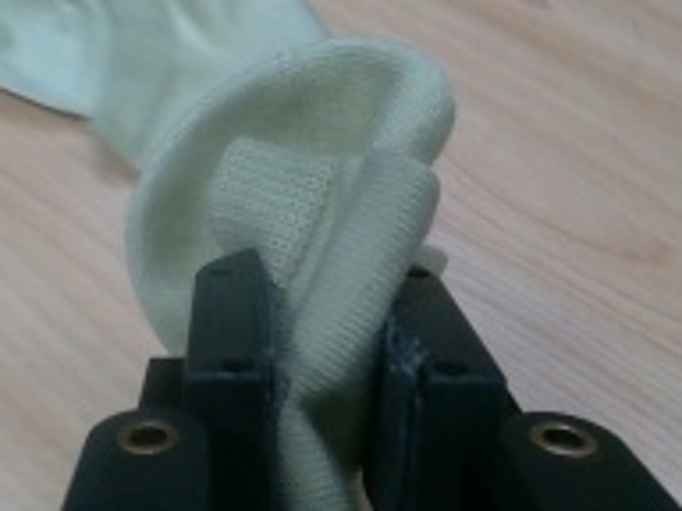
Looking through the camera, the spot at (634, 140) is about 9 inches away.
In this image, the depth of the spot at (488, 235) is roughly 9 inches.
The spot at (641, 204) has a depth from the camera of 9 inches.
The photo places the spot at (115, 72) at a depth of 9 inches.
For the spot at (449, 324) versus the spot at (172, 480), closer to the camera is the spot at (172, 480).
